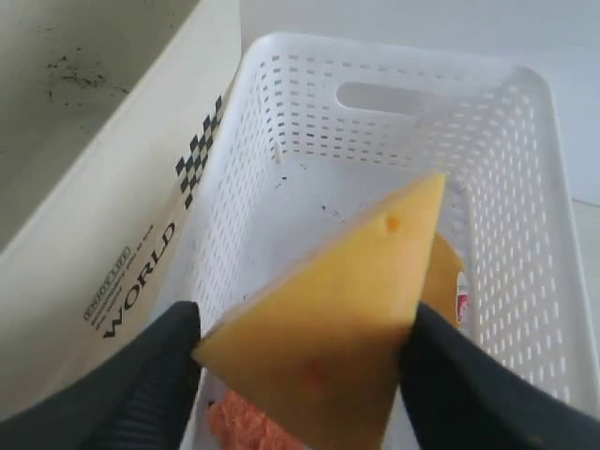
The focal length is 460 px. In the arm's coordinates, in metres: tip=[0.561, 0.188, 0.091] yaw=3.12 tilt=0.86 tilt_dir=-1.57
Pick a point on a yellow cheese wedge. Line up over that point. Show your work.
Yellow cheese wedge: at (337, 318)
Going straight down, the gripper lands at: (304, 336)
Gap right in the image ≈ 0.007 m
Gap up in the image ≈ -0.001 m
Image right, in the arm's axes = (cos(yaw), sin(yaw)) = (cos(3.12), sin(3.12)) = (-1.000, 0.022)
Image up, in the arm's axes = (-sin(yaw), cos(yaw)) = (-0.022, -1.000)
Move = gap right × image right + gap up × image up = 0.007 × (-1.000, 0.022) + (-0.001) × (-0.022, -1.000) = (-0.007, 0.001) m
Target = tip + move = (0.561, 0.188) + (-0.007, 0.001) = (0.554, 0.189) m
Length of the move = √((-0.007)² + 0.001²) = 0.007 m
Already lined up (within 0.02 m)? 0.007 < 0.02, so yes
